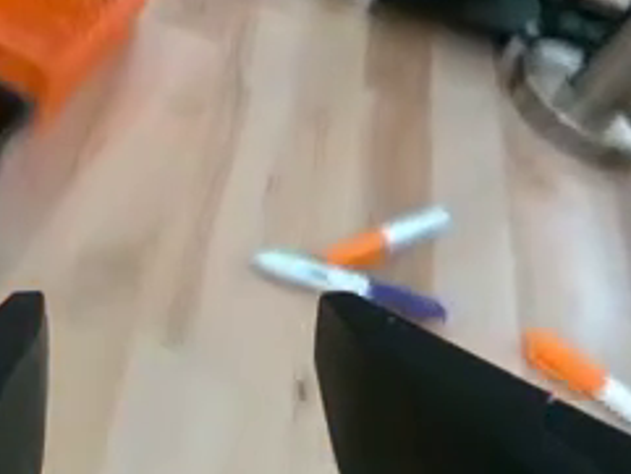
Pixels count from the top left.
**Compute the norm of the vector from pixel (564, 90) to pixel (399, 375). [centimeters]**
About 50 cm.

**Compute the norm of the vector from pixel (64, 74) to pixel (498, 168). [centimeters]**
About 26 cm.

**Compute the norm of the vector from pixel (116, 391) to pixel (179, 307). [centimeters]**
About 5 cm.

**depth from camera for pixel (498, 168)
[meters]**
About 0.51 m.

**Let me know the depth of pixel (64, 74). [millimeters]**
About 357 mm.

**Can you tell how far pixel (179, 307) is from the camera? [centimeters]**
About 36 cm.

